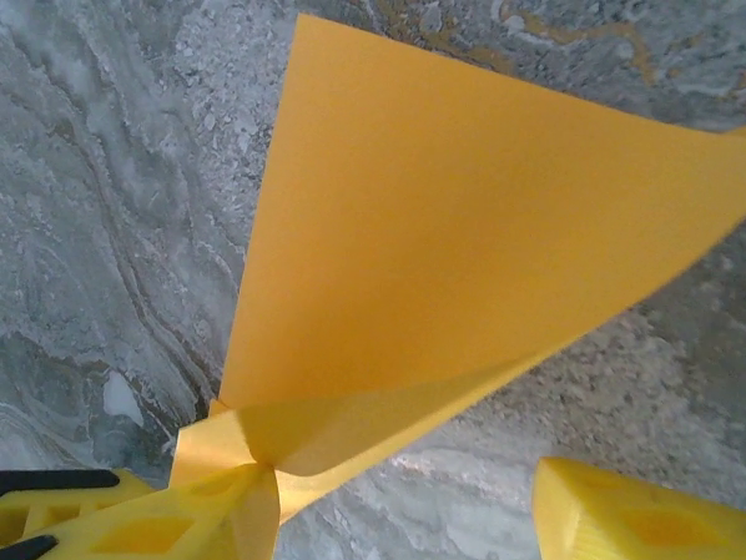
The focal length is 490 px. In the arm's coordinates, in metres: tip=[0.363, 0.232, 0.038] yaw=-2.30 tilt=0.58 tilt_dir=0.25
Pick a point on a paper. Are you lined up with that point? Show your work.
Paper: pixel (458, 217)
Where the gripper would land: (448, 444)
Gap right in the picture ≈ 0.004 m
Gap up in the picture ≈ 0.051 m
Picture right, in the arm's axes = (cos(yaw), sin(yaw)) = (cos(-2.30), sin(-2.30)) = (-0.666, -0.746)
Picture up, in the arm's axes = (-sin(yaw), cos(yaw)) = (0.746, -0.666)
Move = gap right · picture right + gap up · picture up = 0.004 · (-0.666, -0.746) + 0.051 · (0.746, -0.666) = (0.035, -0.037) m
Target = tip + move = (0.363, 0.232) + (0.035, -0.037) = (0.398, 0.195) m
Distance to move = √(0.035² + (-0.037)²) = 0.051 m
Lined up (within 0.02 m)? 0.051 ≥ 0.02, so no
